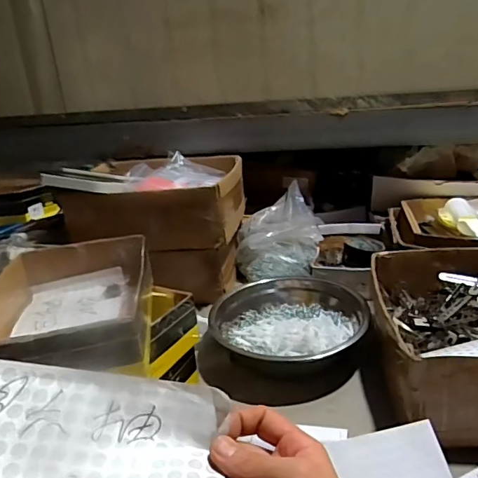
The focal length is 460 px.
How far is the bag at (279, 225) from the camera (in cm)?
99.0
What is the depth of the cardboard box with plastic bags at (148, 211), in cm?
92.9
